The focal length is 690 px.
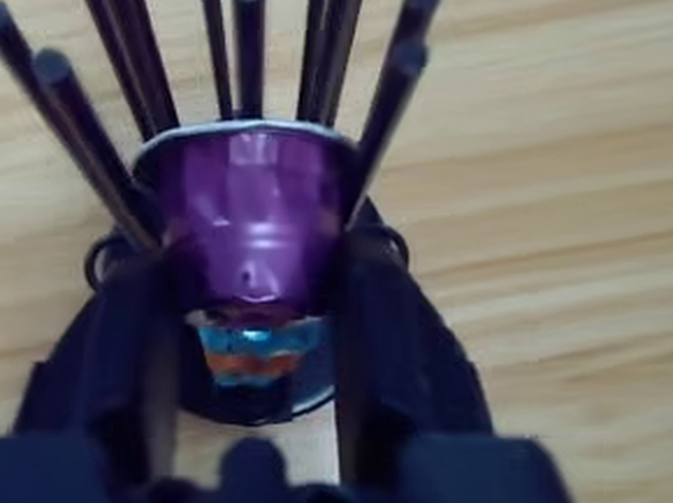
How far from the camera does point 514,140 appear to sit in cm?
28.8

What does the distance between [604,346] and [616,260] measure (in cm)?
3.4

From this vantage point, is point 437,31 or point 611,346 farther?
point 437,31

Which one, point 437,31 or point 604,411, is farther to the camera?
point 437,31

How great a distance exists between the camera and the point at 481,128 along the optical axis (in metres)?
0.288

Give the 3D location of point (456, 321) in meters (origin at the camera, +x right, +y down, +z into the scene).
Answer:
(0.045, 0.027, 0.267)

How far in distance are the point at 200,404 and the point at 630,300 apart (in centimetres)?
16.7

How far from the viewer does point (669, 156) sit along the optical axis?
29.2 cm

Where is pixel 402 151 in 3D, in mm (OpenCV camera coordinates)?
(26, -39, 282)

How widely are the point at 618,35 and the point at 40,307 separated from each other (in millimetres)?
257

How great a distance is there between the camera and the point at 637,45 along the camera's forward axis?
0.302 metres

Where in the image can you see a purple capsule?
(249, 219)

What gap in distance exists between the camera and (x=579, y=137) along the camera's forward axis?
11.43 inches

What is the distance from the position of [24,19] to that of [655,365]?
0.938 ft

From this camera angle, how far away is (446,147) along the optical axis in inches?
11.19

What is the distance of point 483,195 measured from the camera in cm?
28.1

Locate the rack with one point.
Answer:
(212,22)

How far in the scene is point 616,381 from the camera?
26.8 centimetres
